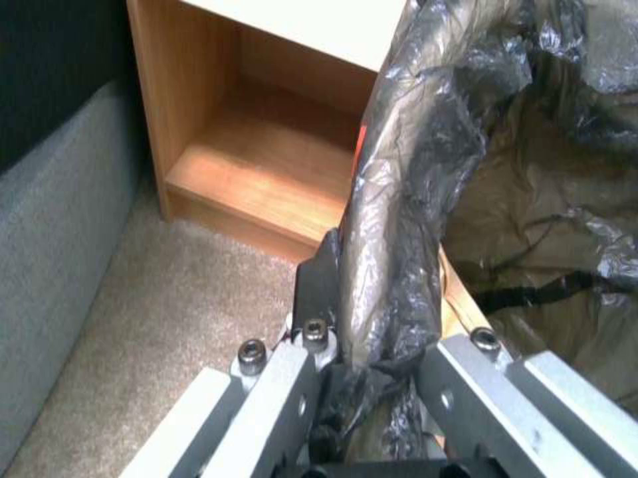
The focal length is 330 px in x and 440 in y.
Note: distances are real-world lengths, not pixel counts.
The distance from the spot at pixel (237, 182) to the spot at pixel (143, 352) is 21.2 centimetres.
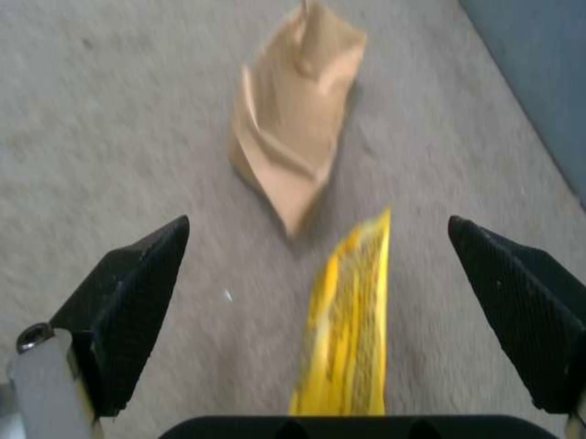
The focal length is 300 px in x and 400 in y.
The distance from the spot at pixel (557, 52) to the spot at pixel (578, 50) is 2.4 centimetres.
